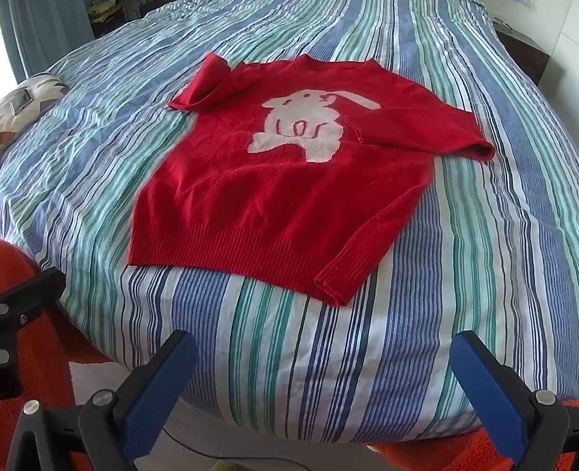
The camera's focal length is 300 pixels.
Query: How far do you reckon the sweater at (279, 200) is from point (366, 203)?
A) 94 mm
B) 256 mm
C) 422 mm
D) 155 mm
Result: A)
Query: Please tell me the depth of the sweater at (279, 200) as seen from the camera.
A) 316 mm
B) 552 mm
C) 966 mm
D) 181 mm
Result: A)
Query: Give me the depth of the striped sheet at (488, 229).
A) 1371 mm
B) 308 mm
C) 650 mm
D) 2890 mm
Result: B)
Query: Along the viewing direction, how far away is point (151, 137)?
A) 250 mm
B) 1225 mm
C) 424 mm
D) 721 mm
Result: C)
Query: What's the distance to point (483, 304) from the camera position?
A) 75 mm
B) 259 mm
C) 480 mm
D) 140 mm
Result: B)
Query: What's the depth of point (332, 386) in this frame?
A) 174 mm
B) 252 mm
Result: B)
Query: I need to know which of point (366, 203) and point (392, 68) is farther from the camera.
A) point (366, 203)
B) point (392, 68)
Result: B)
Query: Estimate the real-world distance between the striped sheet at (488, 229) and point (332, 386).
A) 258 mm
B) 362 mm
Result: A)
